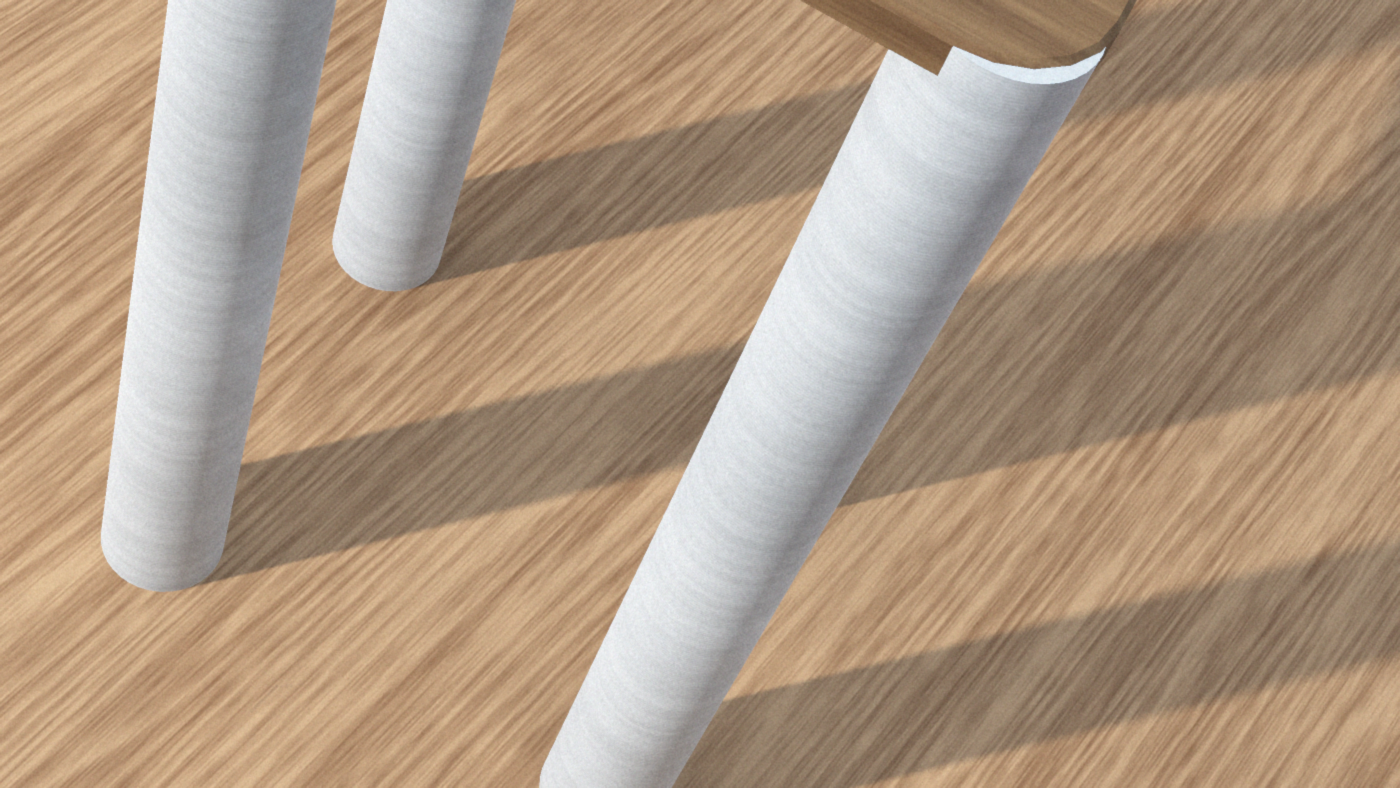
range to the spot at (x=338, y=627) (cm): 53.2
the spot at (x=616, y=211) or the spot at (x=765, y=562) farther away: spot at (x=616, y=211)
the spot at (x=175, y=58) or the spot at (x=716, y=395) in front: spot at (x=175, y=58)
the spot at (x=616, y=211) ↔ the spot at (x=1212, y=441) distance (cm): 15.9
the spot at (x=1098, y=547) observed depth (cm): 59.6
